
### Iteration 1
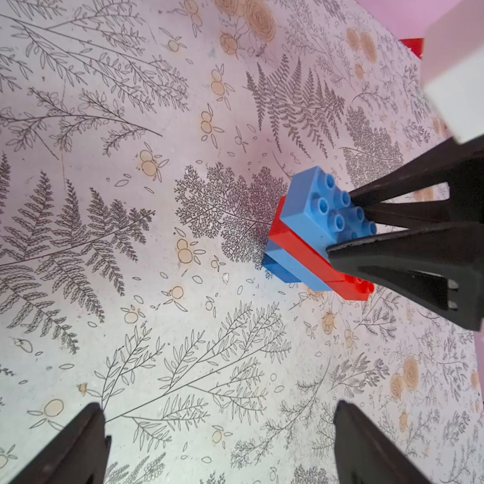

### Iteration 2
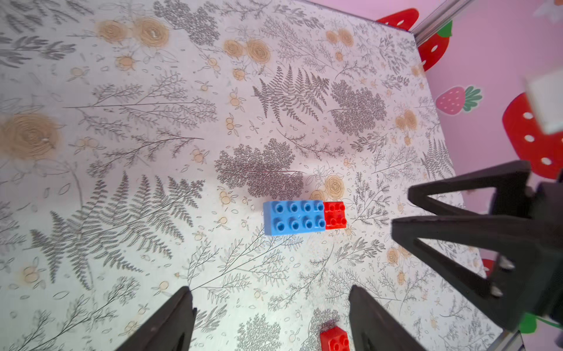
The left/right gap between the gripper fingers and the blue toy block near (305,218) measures 3 cm right.
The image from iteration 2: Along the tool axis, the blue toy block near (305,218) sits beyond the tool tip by 10 cm.
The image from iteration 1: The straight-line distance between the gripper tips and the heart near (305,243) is 12 cm.
